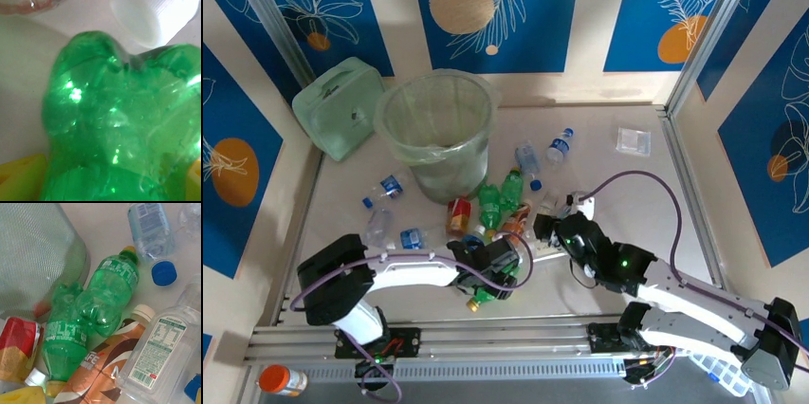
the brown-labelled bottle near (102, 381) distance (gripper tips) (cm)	14.6
